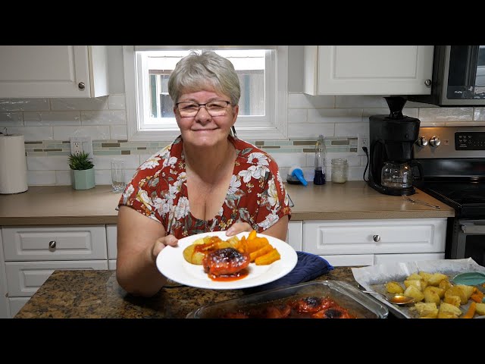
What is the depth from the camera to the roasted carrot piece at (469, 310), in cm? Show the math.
Opposite edges: (475, 302), (465, 318)
Physical span across the line of sight: about 4.3 cm
Span in the image = sqrt((475 - 465)^2 + (318 - 302)^2) = 19 px
Focal length: about 510 px
Depth = focal length * physical span / span in the image = 510 * 4.3 / 19 = 115.4 cm
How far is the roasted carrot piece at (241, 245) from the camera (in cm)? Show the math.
Opposite edges: (243, 235), (242, 252)
Physical span across the line of sight: about 3.8 cm
Span in the image = sqrt((243 - 242)^2 + (252 - 235)^2) = 17 px
Depth = focal length * physical span / span in the image = 510 * 3.8 / 17 = 114.0 cm
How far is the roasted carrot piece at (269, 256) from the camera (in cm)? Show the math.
Opposite edges: (256, 265), (278, 252)
Physical span across the line of sight: about 5.8 cm
Span in the image = sqrt((278 - 256)^2 + (265 - 252)^2) = 26 px
Depth = focal length * physical span / span in the image = 510 * 5.8 / 26 = 113.8 cm
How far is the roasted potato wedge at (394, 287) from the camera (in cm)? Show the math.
Opposite edges: (385, 287), (403, 288)
Physical span across the line of sight: about 4.6 cm
Span in the image = sqrt((403 - 385)^2 + (288 - 287)^2) = 18 px
Depth = focal length * physical span / span in the image = 510 * 4.6 / 18 = 130.3 cm
